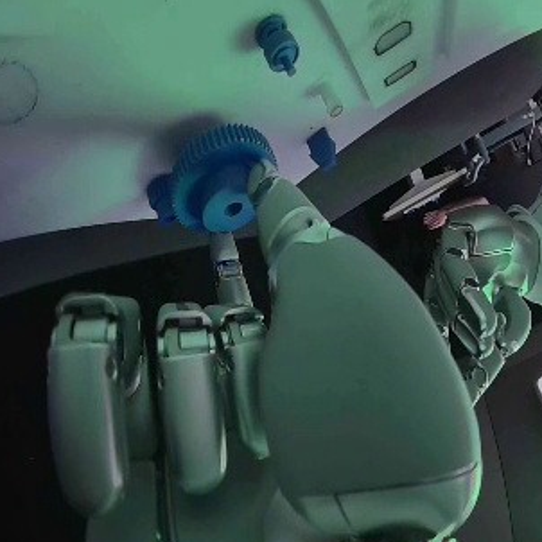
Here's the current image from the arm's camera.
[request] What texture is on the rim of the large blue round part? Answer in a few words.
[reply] ridged teeth
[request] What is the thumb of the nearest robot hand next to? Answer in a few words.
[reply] a blue toothed wheel
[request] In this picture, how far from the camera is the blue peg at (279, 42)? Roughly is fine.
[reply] 8 cm
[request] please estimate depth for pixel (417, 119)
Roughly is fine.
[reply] 23 cm
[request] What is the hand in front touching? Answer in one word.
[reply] gear
